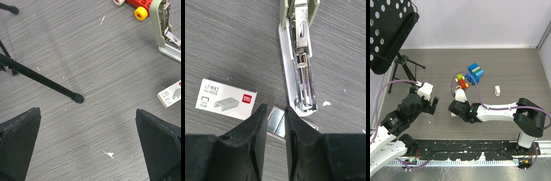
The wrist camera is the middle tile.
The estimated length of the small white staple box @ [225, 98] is 54mm.
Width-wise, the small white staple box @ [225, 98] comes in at 30mm.
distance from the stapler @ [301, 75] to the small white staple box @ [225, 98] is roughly 79mm
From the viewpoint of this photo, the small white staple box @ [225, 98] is 162mm away.
